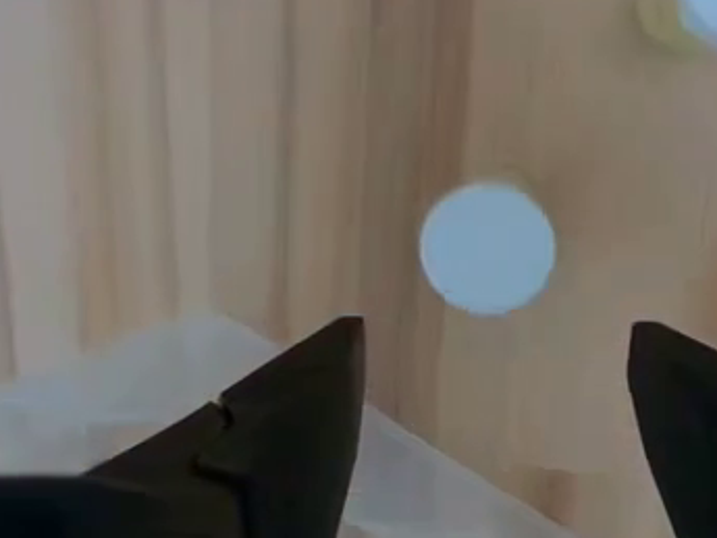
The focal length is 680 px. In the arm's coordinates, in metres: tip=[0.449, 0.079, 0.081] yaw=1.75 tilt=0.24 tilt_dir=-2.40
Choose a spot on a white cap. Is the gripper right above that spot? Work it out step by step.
White cap: at (489, 235)
Spot straight below the gripper: (517, 320)
Gap right in the picture ≈ -0.006 m
Gap up in the picture ≈ 0.017 m
Picture right, in the arm's axes = (cos(yaw), sin(yaw)) = (cos(1.75), sin(1.75)) = (-0.178, 0.984)
Picture up, in the arm's axes = (-sin(yaw), cos(yaw)) = (-0.984, -0.178)
Move = gap right × picture right + gap up × picture up = -0.006 × (-0.178, 0.984) + 0.017 × (-0.984, -0.178) = (-0.016, -0.009) m
Target = tip + move = (0.449, 0.079) + (-0.016, -0.009) = (0.433, 0.070) m
Length of the move = √((-0.016)² + (-0.009)²) = 0.018 m
Lined up (within 0.02 m)? 0.018 < 0.02, so yes
